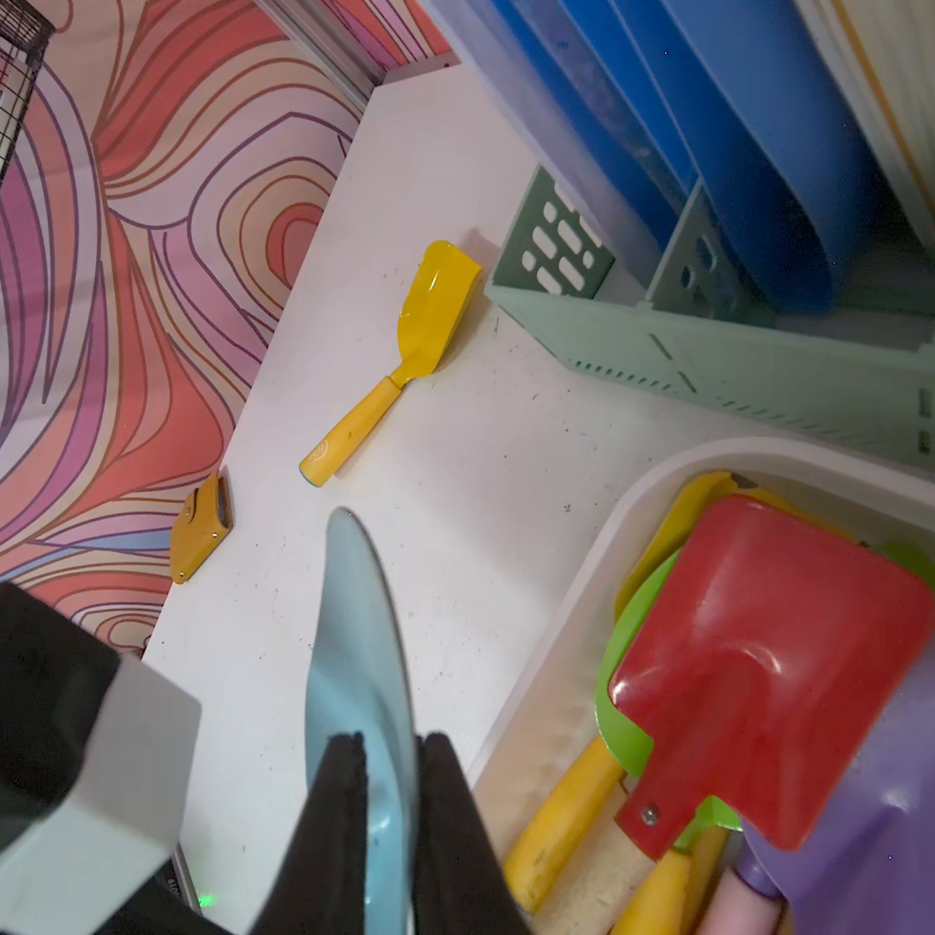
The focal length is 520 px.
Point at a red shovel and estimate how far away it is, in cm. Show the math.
Position in the image: (789, 628)
Opposite edges: (653, 859), (839, 537)
Apparent span = √((839 - 653)² + (859 - 537)²) = 372 px
Actual span ≈ 11.8 cm
Distance from the camera = focal length · actual span / apparent span = 520 · 11.8 / 372 = 16.5 cm
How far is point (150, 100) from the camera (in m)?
0.511
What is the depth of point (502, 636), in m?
0.303
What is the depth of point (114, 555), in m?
0.638
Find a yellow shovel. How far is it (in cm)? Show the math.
Position in the image: (446, 270)
Opposite edges: (334, 472), (464, 253)
Apparent span = √((464 - 334)² + (472 - 253)²) = 255 px
Actual span ≈ 18.4 cm
Distance from the camera = focal length · actual span / apparent span = 520 · 18.4 / 255 = 37.5 cm
